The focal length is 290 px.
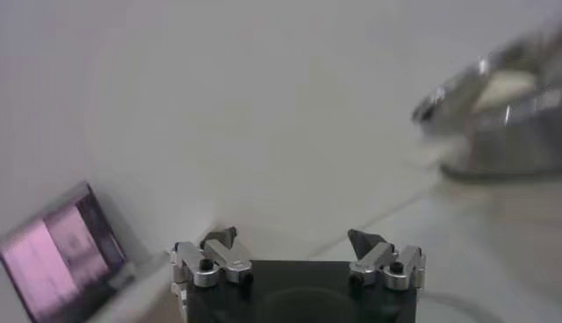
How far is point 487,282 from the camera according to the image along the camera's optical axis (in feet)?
1.192

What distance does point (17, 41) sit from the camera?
72.0 cm

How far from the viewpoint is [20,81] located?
0.741 metres

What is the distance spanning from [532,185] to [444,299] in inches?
8.15

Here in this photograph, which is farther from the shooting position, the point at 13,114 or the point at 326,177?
the point at 13,114

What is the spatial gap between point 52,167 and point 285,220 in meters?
0.642

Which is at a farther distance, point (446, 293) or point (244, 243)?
point (244, 243)

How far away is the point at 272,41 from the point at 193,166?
1.148 feet

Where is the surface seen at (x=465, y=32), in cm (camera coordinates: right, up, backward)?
(37.3, 26.6, -58.1)

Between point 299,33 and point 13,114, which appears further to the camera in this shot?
point 13,114

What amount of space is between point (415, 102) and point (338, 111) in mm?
165

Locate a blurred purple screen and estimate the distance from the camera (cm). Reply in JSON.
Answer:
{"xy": [56, 254], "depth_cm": 76.2}

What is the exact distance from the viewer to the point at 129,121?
0.721 m

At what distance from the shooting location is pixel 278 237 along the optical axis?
717 millimetres

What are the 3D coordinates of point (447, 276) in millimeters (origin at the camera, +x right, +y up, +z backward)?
(235, -162, -408)

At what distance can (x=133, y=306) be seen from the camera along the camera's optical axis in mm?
413

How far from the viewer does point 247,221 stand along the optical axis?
0.721 m

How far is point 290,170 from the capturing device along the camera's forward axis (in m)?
0.686
